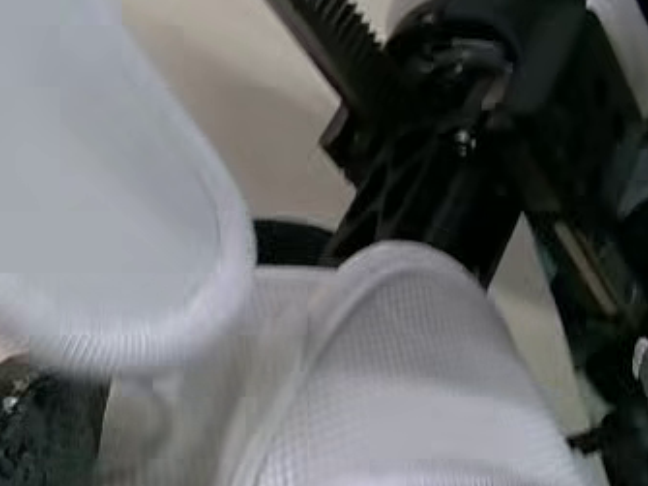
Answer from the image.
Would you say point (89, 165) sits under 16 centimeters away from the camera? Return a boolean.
true
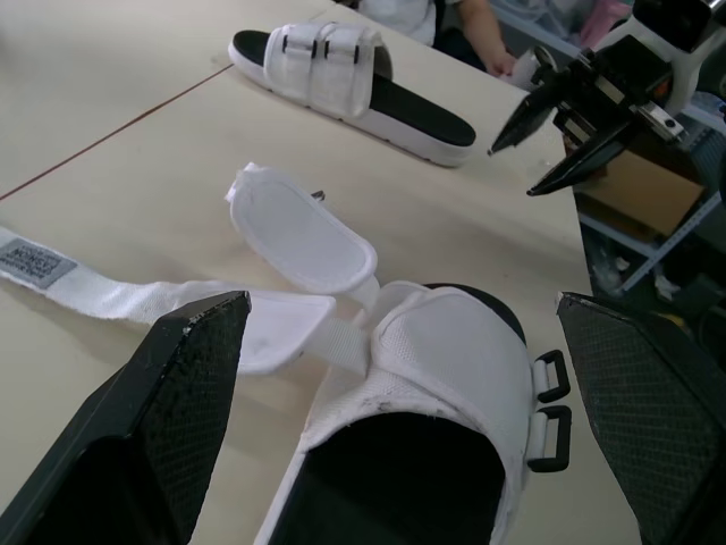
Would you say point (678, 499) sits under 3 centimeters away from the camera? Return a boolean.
false
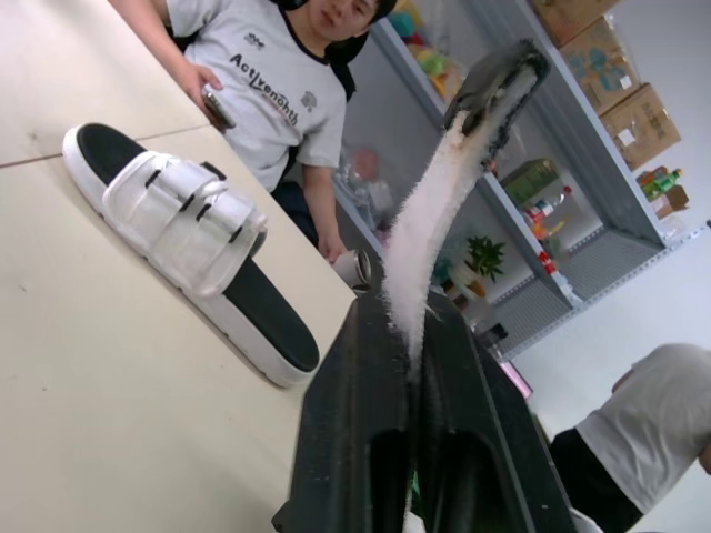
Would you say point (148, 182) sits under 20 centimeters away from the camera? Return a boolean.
false
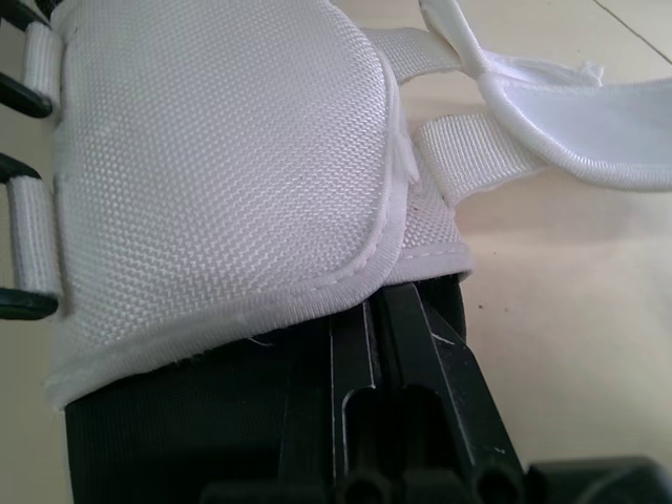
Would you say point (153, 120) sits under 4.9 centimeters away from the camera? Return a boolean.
false
